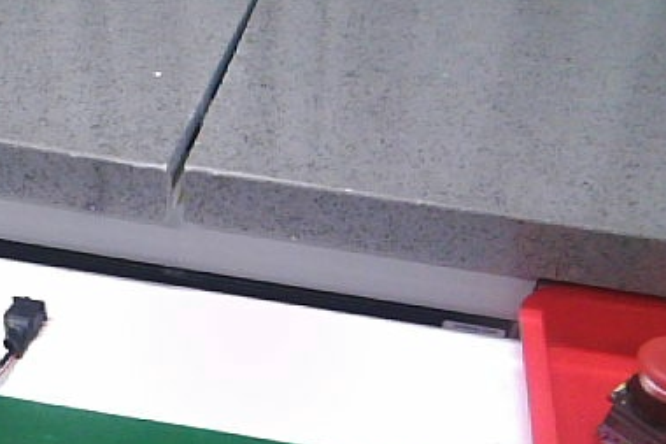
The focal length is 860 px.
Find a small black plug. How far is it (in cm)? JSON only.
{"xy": [25, 316], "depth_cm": 51.5}
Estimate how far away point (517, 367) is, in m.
0.52
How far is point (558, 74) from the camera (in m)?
0.60
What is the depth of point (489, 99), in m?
0.57
